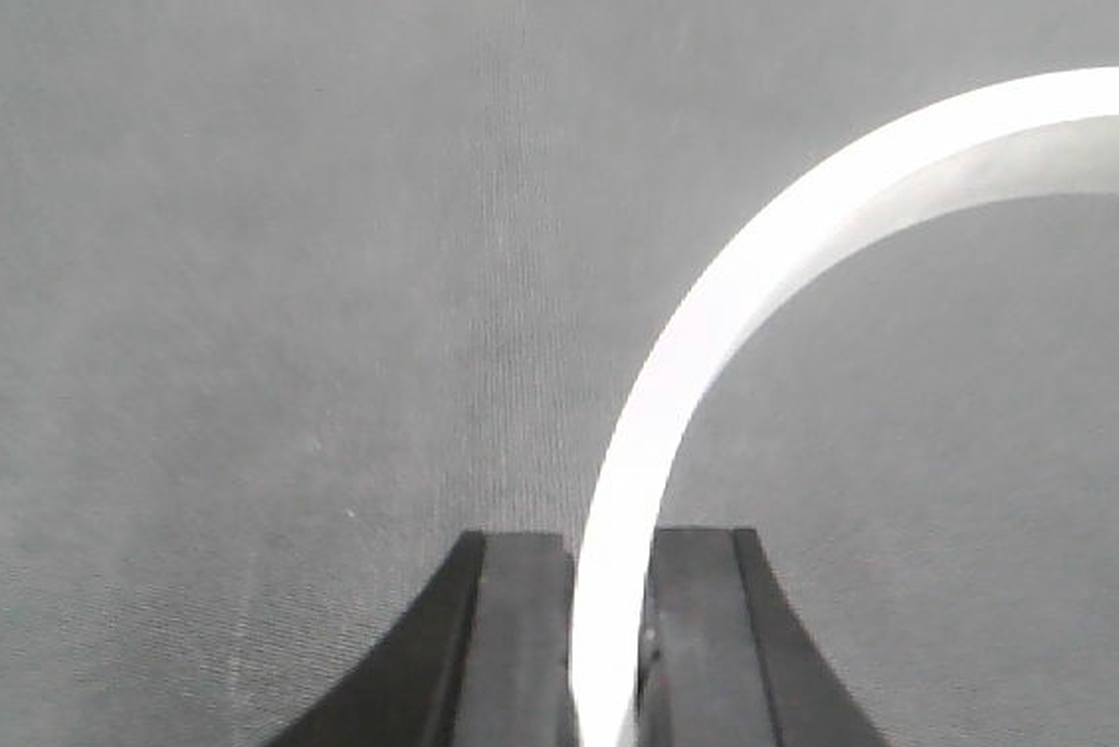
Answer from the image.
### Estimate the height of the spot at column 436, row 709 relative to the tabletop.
approx. 22.9cm

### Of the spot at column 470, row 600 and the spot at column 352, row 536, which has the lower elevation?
the spot at column 352, row 536

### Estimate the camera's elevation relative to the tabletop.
approx. 31.1cm

